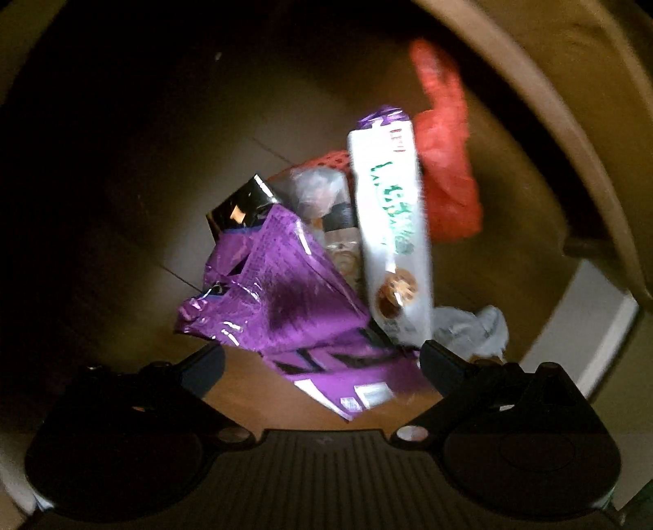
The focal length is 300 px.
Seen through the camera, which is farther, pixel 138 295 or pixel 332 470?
pixel 138 295

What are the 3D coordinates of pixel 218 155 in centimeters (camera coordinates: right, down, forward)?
(-8.6, -9.1, 22.5)

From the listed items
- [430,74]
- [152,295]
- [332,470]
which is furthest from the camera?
[152,295]

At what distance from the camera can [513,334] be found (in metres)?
0.29

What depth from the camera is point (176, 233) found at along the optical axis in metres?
0.24

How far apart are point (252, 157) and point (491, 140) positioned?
8.56 inches

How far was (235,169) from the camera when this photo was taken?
230mm

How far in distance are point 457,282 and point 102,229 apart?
0.34 metres

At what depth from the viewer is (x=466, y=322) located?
0.26m

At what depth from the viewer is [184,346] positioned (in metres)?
0.27

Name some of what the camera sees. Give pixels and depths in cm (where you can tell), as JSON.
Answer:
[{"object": "purple wrapper", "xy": [286, 294]}, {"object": "white biscuit packet", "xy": [388, 228]}, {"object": "wooden floor", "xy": [123, 196], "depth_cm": 22.2}]

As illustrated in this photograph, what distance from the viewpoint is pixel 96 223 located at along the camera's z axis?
0.22m

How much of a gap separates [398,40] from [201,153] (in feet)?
0.67

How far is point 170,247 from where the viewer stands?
242 millimetres

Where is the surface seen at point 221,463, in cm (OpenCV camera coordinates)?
(-2.0, 3.8, 4.8)

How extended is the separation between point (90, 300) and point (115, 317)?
35 millimetres

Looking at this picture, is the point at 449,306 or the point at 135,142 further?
the point at 449,306

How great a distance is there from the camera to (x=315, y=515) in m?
0.04
